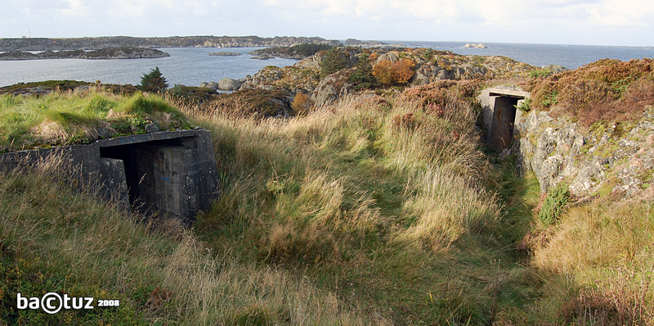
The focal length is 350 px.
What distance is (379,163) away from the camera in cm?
771

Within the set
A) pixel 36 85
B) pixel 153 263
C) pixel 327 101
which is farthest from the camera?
pixel 327 101

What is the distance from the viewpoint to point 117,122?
5262 mm

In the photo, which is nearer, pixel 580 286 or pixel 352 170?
pixel 580 286

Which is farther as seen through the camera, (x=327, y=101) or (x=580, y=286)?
(x=327, y=101)

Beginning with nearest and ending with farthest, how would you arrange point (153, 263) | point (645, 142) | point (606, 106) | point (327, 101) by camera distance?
point (153, 263) → point (645, 142) → point (606, 106) → point (327, 101)

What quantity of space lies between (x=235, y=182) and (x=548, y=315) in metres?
4.75

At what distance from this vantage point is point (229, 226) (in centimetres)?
530

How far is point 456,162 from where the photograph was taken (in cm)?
766

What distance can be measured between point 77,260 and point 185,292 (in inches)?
39.5

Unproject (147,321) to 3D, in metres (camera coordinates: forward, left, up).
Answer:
(2.88, 1.46, -1.29)

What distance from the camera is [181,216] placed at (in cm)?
556

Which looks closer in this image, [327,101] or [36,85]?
[36,85]

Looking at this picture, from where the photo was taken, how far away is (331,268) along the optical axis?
181 inches

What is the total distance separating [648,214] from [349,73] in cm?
3246

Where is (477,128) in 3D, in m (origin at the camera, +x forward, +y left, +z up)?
(10.27, -4.35, 1.01)

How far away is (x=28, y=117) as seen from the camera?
16.6 feet

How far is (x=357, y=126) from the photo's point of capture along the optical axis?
9.08m

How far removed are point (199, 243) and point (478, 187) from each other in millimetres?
5430

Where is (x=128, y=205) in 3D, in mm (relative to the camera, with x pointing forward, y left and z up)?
(5016, 2806, -596)

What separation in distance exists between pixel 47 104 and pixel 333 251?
5343 mm

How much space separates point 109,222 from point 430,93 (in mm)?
8938

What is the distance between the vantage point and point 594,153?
641 centimetres
